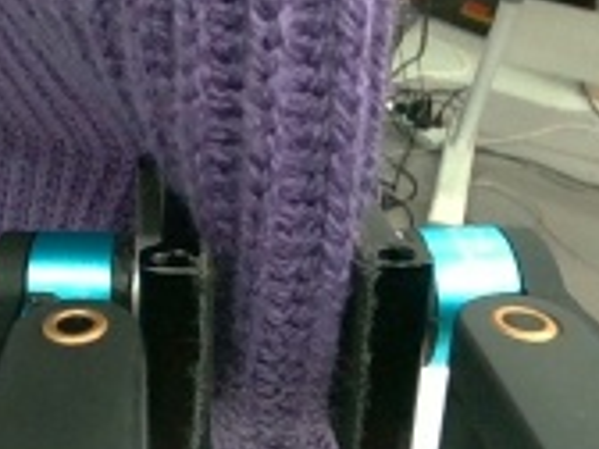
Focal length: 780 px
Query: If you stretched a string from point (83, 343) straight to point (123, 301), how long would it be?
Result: 1.7 centimetres
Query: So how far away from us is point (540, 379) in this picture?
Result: 6.9 centimetres
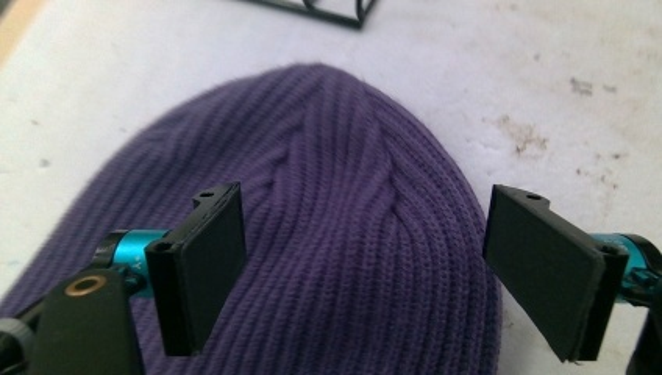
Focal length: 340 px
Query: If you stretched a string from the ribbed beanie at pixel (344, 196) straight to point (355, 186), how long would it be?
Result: 0.6 centimetres
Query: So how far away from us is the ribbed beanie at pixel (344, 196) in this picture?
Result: 13.1 centimetres
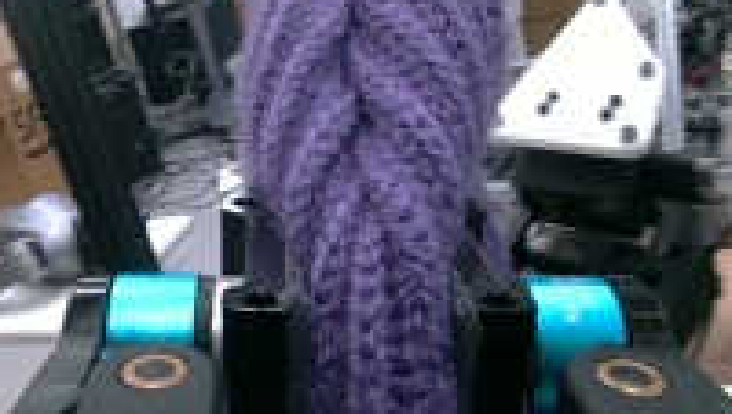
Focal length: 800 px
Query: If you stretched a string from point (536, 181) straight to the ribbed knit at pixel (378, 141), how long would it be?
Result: 19.8 centimetres
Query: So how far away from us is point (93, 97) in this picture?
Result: 139.3 centimetres
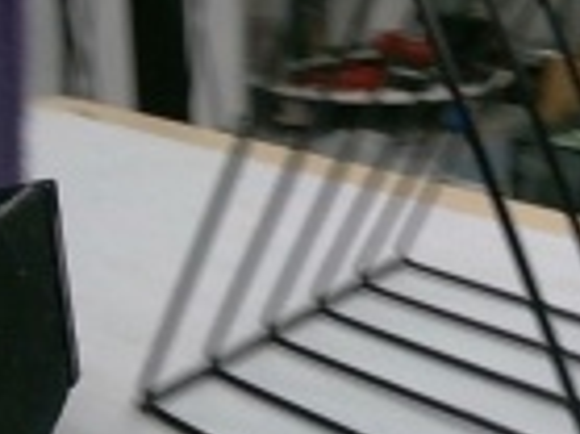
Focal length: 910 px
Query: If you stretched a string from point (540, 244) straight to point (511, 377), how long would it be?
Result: 14.2 centimetres
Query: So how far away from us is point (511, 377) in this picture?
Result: 33.3 centimetres
